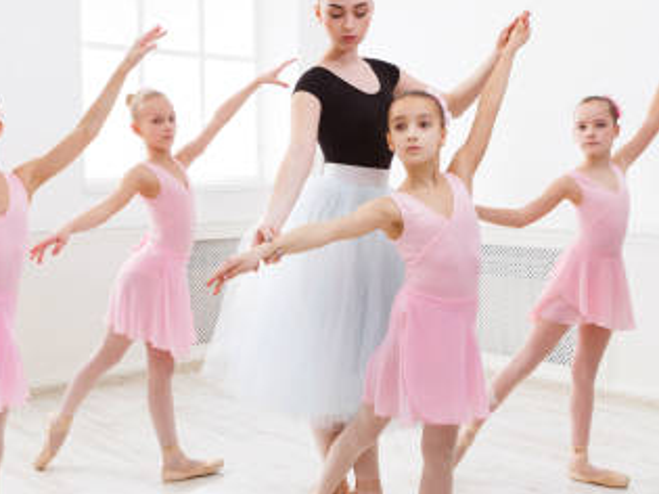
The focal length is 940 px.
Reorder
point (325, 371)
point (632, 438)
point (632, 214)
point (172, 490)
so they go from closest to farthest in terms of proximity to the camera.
point (325, 371) < point (172, 490) < point (632, 438) < point (632, 214)

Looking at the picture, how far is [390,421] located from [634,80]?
2.24 m

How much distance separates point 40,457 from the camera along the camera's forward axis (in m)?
2.84

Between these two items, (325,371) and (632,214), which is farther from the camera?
(632,214)

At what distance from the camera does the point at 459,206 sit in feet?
6.31

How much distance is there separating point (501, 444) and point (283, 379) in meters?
1.29

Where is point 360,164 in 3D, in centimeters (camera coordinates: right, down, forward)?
(7, -18, 211)

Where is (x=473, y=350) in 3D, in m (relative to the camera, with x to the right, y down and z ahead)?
(0.30, 0.21, 1.94)

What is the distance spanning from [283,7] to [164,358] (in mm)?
2566

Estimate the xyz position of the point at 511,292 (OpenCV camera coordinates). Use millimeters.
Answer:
(780, 193, 4047)

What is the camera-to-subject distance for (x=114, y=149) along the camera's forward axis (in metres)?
4.28

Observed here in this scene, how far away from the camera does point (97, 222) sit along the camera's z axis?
8.54ft

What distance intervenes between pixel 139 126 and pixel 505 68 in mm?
1105

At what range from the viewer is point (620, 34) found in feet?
12.3

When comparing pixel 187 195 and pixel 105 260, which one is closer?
pixel 187 195

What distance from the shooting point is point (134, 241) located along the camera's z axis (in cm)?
396

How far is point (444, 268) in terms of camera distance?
6.20ft

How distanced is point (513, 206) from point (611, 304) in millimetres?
1457

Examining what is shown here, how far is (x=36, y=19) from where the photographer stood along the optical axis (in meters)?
3.69

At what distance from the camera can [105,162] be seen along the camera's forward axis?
13.9 feet

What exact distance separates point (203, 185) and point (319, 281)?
2.56 meters

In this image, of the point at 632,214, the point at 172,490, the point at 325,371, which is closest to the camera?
the point at 325,371

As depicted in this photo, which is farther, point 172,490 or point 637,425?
point 637,425
